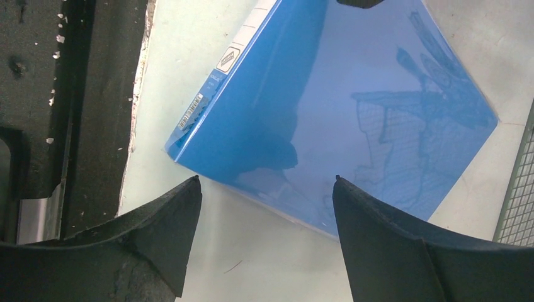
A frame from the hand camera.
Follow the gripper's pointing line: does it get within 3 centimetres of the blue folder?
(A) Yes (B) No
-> (B)
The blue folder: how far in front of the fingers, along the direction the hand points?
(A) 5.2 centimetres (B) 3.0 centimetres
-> (A)
